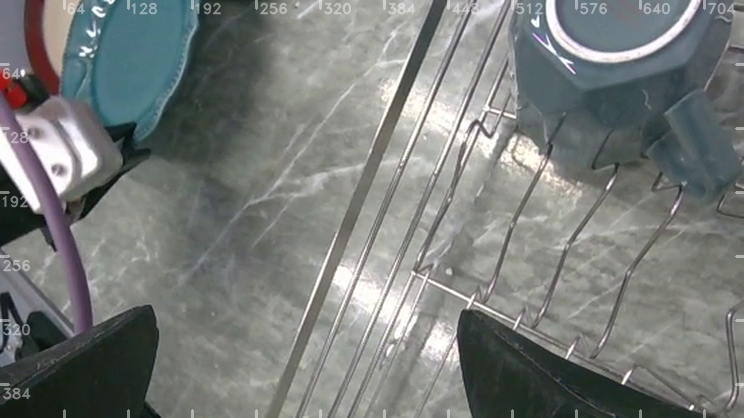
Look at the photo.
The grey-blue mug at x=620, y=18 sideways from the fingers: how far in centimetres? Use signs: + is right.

10.5

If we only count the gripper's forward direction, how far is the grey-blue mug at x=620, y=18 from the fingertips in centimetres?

9.4

